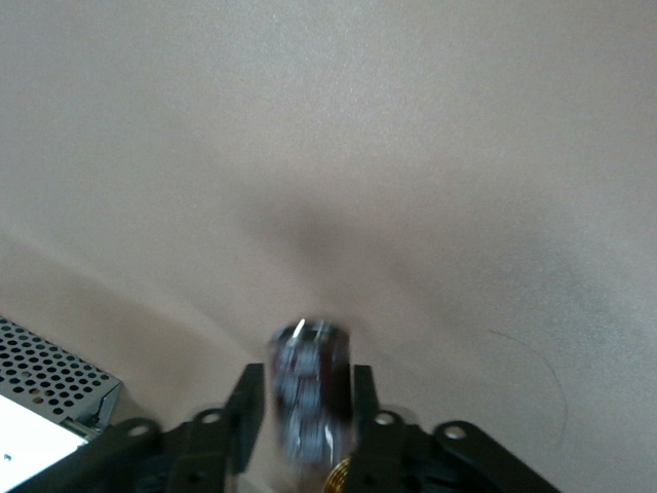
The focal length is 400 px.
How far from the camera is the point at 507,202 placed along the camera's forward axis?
16.3 cm

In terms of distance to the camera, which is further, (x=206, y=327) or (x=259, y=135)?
(x=206, y=327)

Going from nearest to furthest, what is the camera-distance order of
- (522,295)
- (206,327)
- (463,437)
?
1. (463,437)
2. (522,295)
3. (206,327)

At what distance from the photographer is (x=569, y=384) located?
175 millimetres

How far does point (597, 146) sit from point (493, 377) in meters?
0.106

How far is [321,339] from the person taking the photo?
158mm

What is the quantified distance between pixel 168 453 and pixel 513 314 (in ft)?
0.466

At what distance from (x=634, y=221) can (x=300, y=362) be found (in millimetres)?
143

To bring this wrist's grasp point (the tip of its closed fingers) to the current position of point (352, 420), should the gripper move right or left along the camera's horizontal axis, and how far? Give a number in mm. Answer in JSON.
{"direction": "right", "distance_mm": 19}

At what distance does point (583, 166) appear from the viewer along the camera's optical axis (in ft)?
0.510

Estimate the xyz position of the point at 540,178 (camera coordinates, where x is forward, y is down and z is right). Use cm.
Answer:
(15.9, -2.9, 8.4)

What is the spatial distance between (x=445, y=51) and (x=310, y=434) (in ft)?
0.508

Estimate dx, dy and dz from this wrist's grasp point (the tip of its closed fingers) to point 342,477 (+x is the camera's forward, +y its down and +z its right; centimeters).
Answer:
(2.3, 4.5, 1.5)

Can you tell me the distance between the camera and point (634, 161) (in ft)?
0.500

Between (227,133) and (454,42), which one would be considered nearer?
(454,42)

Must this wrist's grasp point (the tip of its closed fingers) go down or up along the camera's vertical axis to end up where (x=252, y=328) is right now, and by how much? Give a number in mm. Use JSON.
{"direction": "up", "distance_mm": 25}

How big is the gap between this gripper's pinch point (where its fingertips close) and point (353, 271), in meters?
0.058

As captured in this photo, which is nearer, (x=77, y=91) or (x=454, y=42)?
(x=454, y=42)

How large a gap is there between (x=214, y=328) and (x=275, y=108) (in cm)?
10.7

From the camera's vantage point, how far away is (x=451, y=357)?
0.180 meters

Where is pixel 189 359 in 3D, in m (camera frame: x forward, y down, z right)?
(0.201, 0.055, -0.072)

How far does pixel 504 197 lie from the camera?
0.532 feet

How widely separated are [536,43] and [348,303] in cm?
12.8

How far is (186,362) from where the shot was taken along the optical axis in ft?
0.660

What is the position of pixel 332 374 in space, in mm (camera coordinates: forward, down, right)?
(155, 48, 0)

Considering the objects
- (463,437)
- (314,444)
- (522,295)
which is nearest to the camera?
(463,437)

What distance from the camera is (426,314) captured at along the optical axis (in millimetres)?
178
